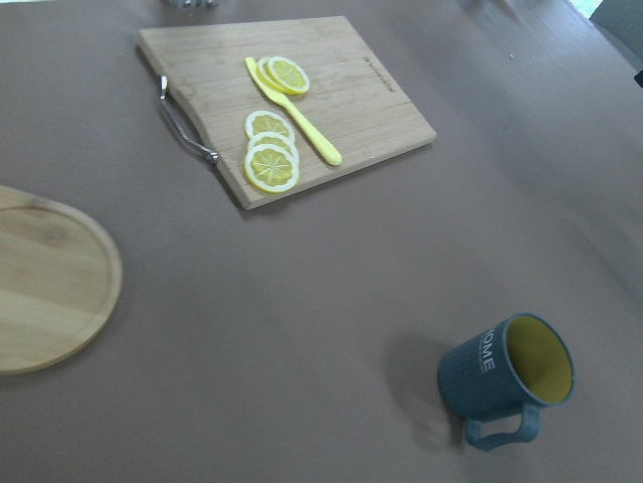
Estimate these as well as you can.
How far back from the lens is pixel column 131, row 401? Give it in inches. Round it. 13 inches.
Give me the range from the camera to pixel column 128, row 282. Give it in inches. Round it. 15 inches.
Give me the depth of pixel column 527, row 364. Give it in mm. 460 millimetres.
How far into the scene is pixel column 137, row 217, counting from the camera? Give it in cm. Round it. 42 centimetres.
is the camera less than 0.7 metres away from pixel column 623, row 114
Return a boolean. False
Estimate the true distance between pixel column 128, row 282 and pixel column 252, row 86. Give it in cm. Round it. 28 centimetres.
